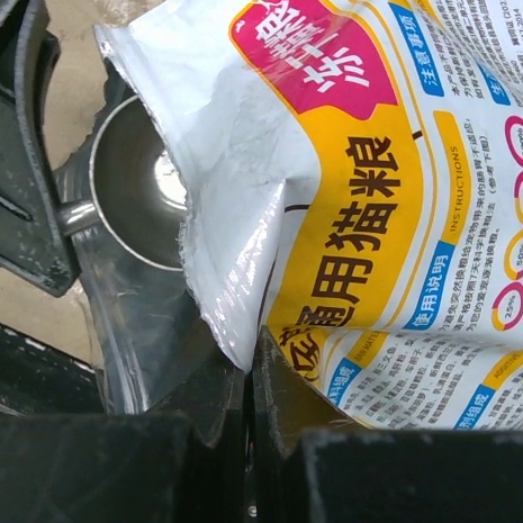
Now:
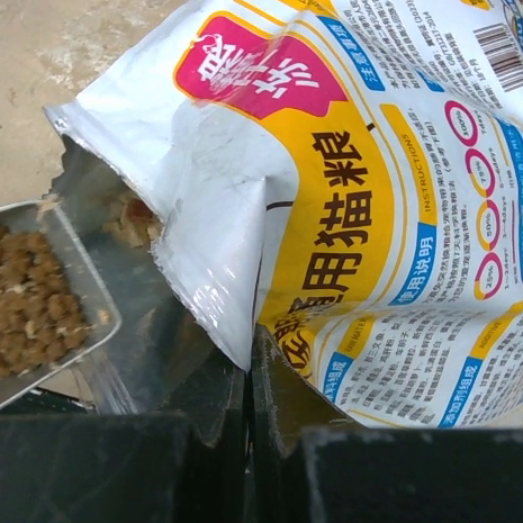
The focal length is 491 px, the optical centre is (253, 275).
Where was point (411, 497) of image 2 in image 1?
on the gripper
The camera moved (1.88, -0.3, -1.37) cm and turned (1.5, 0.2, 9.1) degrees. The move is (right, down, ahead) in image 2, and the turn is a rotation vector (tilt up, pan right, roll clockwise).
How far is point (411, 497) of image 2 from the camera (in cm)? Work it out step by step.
In image 1: it moves with the camera, so can't triangulate
Depth ≈ 3.1 cm
